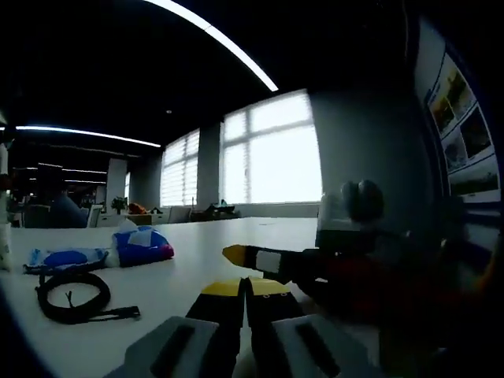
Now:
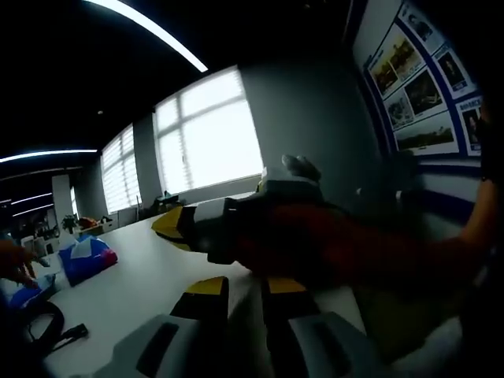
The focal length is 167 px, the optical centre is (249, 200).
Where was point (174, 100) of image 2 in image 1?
[243, 114]
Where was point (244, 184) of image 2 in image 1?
[300, 209]
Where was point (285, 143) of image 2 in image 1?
[346, 175]
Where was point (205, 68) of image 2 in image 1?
[276, 88]
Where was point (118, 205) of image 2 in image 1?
[172, 201]
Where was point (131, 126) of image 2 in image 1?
[197, 131]
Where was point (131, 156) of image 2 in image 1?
[194, 159]
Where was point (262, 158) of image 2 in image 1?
[322, 186]
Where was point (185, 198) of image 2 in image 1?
[240, 210]
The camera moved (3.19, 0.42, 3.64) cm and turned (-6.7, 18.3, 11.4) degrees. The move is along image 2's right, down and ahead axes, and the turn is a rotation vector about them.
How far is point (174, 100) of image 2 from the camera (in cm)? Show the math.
In image 1: (243, 114)
Lens distortion: too large to triangulate
Depth ≈ 231.0 cm
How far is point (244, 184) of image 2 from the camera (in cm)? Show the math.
In image 1: (300, 209)
Lens distortion: small
Without the rotation = (300, 209) rotated by (6.7, -18.3, -11.4) degrees = (244, 185)
Shift in y = 185 − 184 = 1 px, too small to triangulate
Depth ≈ 211.0 cm
